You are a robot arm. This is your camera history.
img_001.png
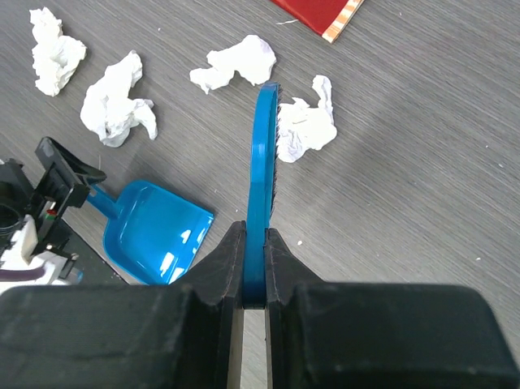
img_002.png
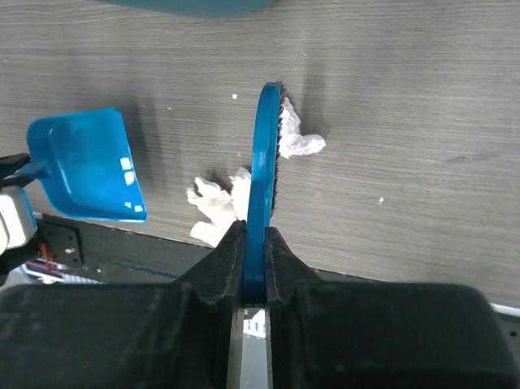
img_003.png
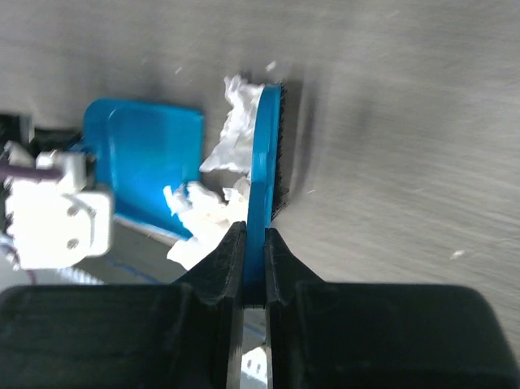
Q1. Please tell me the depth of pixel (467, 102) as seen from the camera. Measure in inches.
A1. 7.3 inches or so.

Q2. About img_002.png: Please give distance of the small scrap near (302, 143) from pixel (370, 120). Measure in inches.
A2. ~2.6 inches

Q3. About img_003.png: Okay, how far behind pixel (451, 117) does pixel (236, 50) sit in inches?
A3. Roughly 1.5 inches farther from the camera.

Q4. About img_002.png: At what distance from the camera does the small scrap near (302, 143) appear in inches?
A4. I'd estimate 12.1 inches.

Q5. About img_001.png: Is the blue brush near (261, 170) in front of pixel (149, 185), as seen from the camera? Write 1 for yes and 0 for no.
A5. 1

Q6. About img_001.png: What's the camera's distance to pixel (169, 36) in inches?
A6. Estimated at 14.9 inches.

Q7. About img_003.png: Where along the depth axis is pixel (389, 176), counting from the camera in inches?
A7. Looks like 8.6 inches.

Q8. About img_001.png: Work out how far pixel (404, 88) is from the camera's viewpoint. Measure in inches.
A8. Roughly 12.3 inches from the viewpoint.

